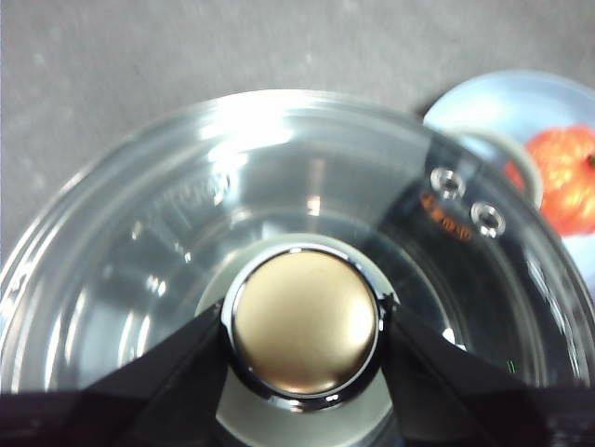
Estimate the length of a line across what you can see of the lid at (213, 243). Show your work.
Real span ~ 22.2 cm
Opposite edges: (20, 243), (559, 243)
Apparent span = 559 - 20 = 539 px
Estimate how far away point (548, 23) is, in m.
0.416
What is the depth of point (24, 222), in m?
0.335
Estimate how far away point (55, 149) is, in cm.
35.7
